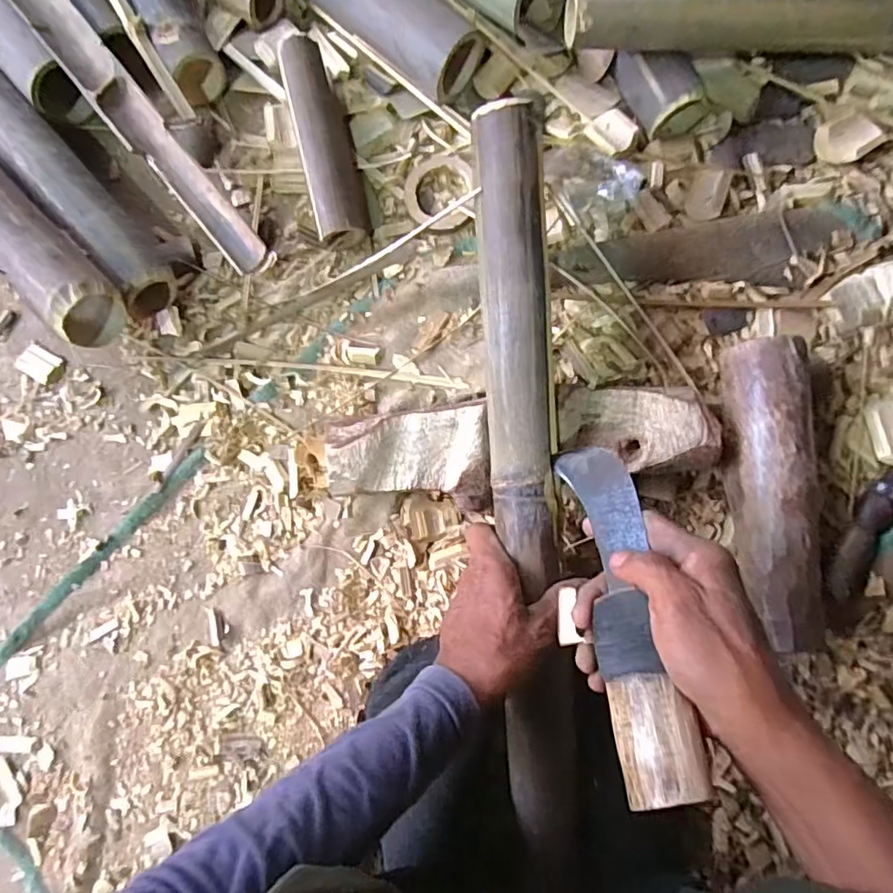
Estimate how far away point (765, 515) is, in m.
0.45
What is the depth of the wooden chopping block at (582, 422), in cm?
49.6
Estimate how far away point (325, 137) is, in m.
0.53
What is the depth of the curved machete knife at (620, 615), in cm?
36.0
